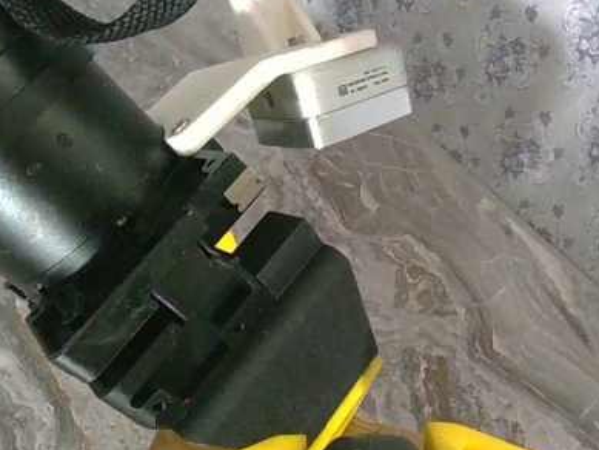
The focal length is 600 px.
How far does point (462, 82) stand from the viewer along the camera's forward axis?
55.0 cm

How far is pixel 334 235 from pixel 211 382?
12.82 inches

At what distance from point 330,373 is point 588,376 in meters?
0.355

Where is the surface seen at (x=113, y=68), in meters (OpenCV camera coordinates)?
(-0.158, -0.134, 0.534)

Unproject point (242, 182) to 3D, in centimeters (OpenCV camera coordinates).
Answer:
(-1.3, -1.0, 14.6)

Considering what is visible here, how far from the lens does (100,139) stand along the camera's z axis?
148 millimetres

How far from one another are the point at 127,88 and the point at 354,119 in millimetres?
387

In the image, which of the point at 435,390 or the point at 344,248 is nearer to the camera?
the point at 435,390

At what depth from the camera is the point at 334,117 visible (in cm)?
17.6

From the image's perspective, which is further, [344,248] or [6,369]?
[344,248]

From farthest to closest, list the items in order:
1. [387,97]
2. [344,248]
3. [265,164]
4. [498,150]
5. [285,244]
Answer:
1. [498,150]
2. [265,164]
3. [344,248]
4. [387,97]
5. [285,244]

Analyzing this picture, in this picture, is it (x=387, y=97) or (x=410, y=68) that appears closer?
(x=387, y=97)

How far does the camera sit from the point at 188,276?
0.450ft

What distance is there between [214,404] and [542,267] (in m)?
0.419

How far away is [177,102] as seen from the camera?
7.21 inches

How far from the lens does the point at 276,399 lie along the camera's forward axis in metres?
0.152

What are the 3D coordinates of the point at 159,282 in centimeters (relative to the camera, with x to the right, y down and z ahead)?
(-3.0, 1.3, 13.4)

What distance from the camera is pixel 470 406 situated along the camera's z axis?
15.69 inches

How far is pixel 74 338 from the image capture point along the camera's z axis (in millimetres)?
127

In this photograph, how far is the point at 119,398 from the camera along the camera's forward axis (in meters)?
0.138

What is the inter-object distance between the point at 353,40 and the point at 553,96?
371mm

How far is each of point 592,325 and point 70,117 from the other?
0.448m

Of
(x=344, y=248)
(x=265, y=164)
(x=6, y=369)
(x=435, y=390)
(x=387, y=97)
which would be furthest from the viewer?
(x=265, y=164)
